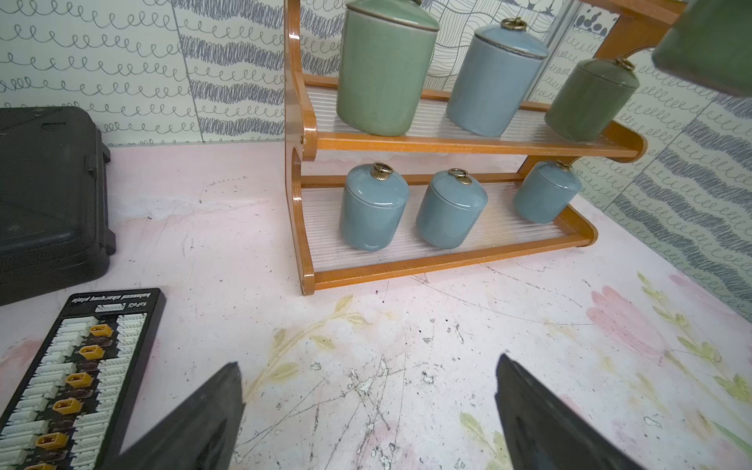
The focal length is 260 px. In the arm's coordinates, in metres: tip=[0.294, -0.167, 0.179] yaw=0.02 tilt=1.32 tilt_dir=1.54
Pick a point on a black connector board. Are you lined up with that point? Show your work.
Black connector board: at (77, 375)
Spot straight below the gripper: (330, 468)
Error right in the image ≈ -0.192 m
Error up in the image ≈ 0.040 m
Image right, in the arm's axes = (cos(yaw), sin(yaw)) = (cos(0.02), sin(0.02)) = (1.000, 0.020)
Image up, in the arm's axes = (-sin(yaw), cos(yaw)) = (-0.020, 1.000)
Move = error right × image right + error up × image up = -0.192 × (1.000, 0.020) + 0.040 × (-0.020, 1.000) = (-0.193, 0.036) m
Target = tip + move = (0.294, -0.167) + (-0.193, 0.036) = (0.101, -0.131) m
Distance to move = √((-0.193)² + 0.036²) = 0.196 m
Lined up (within 0.02 m)? 0.196 ≥ 0.02, so no
